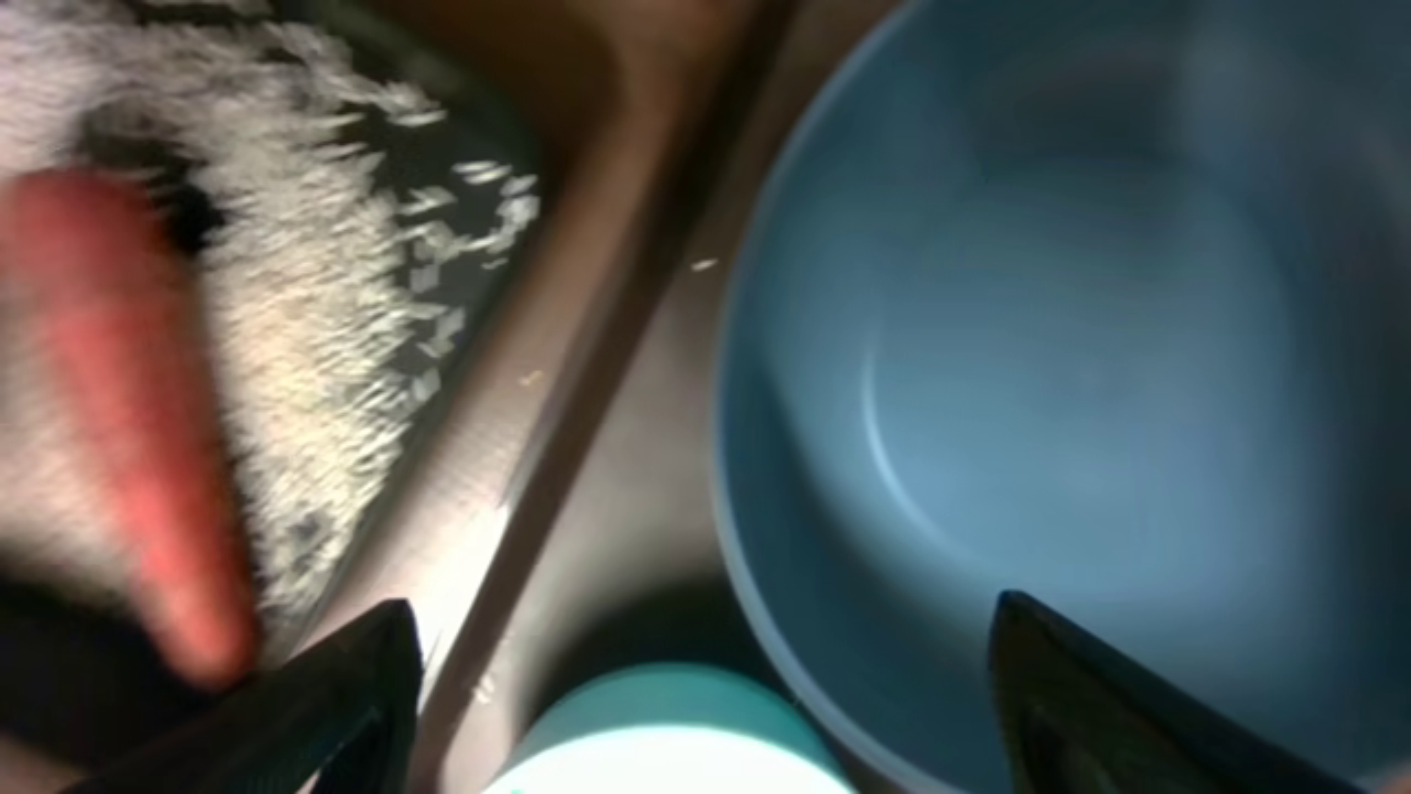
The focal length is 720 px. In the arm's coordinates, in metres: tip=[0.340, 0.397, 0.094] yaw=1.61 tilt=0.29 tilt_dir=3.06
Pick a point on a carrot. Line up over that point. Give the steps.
Carrot: at (91, 261)
Where the gripper would land: (686, 468)
Offset right in the picture ≈ -0.132 m
Offset up in the picture ≈ 0.054 m
Picture right, in the arm's axes = (cos(yaw), sin(yaw)) = (cos(1.61), sin(1.61)) = (-0.039, 0.999)
Picture up, in the arm's axes = (-sin(yaw), cos(yaw)) = (-0.999, -0.039)
Move = offset right × picture right + offset up × picture up = -0.132 × (-0.039, 0.999) + 0.054 × (-0.999, -0.039) = (-0.049, -0.134) m
Goal = tip + move = (0.340, 0.397) + (-0.049, -0.134) = (0.291, 0.263) m
Length of the move = √((-0.049)² + (-0.134)²) = 0.143 m
Lined up before moving (within 0.02 m)? 0.143 ≥ 0.02, so no
